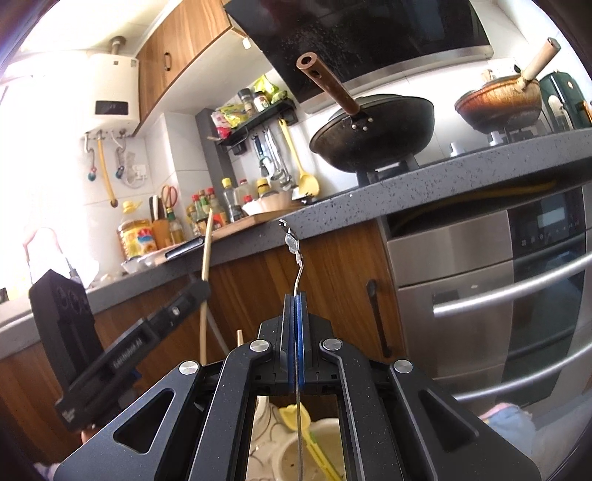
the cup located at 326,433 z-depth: 13.8 centimeters
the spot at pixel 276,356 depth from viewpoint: 7.8 centimeters
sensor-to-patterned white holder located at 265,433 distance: 13.1 centimeters
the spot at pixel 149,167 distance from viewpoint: 100.7 centimeters
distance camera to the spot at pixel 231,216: 88.3 centimeters
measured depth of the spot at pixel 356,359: 6.9 centimeters
